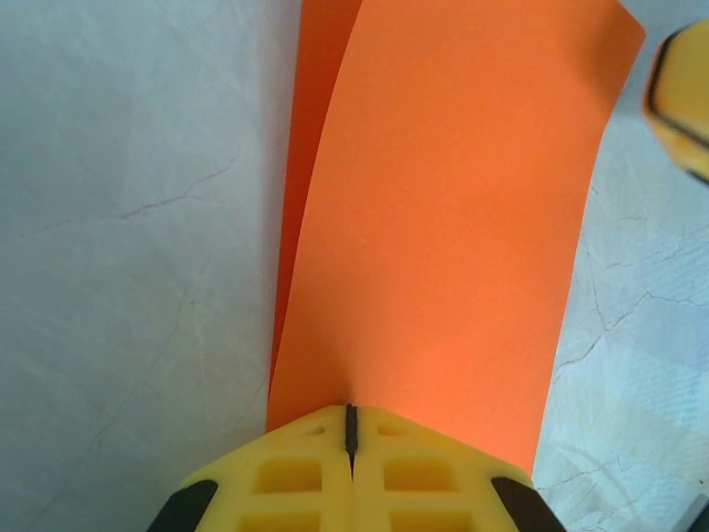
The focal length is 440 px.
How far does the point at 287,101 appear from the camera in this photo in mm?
70

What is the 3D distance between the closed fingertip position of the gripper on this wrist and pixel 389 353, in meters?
0.019

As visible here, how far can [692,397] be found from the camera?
270mm

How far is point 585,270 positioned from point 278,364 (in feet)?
0.375

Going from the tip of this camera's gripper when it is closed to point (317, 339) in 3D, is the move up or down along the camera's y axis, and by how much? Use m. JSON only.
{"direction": "up", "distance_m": 0.021}

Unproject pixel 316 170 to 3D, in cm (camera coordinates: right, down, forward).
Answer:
(-0.6, -1.7, 7.6)

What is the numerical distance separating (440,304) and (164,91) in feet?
0.235

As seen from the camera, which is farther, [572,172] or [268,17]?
[572,172]

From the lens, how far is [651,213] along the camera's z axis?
168 mm

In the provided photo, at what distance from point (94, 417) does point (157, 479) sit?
0.016 m

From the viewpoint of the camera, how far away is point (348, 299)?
86 mm

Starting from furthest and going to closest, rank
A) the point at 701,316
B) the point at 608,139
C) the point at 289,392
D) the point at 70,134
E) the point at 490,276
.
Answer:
the point at 701,316 → the point at 608,139 → the point at 490,276 → the point at 289,392 → the point at 70,134

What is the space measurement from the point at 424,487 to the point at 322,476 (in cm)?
2.0

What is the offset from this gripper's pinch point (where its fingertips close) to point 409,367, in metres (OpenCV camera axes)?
(0.013, -0.012, 0.008)

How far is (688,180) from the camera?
0.601 ft

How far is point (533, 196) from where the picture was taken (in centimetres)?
11.5

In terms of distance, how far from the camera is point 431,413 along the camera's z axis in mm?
110

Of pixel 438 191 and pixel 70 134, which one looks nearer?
pixel 70 134

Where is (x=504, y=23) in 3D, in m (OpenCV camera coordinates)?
(0.034, -0.053, 0.094)

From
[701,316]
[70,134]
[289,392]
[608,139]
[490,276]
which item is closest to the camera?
[70,134]

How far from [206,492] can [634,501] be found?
280mm

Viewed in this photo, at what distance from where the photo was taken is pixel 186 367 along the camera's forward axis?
0.070 metres

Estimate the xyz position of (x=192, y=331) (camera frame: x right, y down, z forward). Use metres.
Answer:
(-0.025, 0.010, 0.070)

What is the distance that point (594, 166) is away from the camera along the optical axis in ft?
0.436

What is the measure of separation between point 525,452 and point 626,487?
0.437 feet

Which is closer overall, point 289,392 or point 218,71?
point 218,71

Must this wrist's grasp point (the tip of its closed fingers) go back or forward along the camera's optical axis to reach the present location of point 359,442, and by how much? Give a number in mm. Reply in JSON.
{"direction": "back", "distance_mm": 19}
